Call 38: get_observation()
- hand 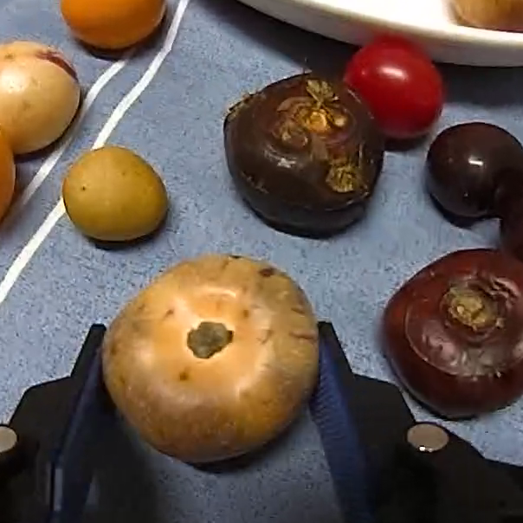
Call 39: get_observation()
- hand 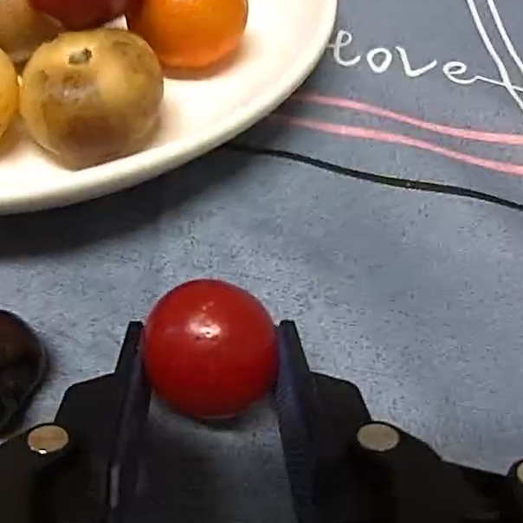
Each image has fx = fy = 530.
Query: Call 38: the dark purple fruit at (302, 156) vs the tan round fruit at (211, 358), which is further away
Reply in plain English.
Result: The more distant is the dark purple fruit.
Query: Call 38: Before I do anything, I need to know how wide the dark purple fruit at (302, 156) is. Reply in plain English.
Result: Close to 4 cm.
